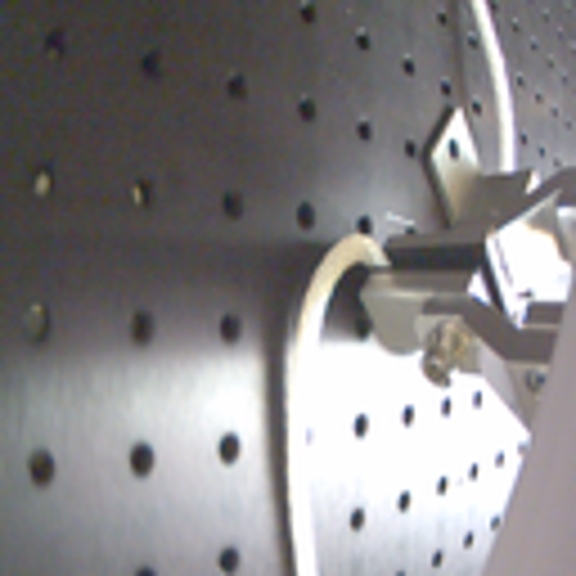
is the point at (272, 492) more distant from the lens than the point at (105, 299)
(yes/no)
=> yes
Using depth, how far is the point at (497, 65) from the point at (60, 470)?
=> Around 210 mm.
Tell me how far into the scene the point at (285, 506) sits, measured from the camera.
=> It's roughly 134 mm from the lens.
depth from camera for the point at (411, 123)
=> It's roughly 169 mm from the lens.
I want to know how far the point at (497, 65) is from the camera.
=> Its depth is about 199 mm.
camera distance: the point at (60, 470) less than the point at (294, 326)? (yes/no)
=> yes
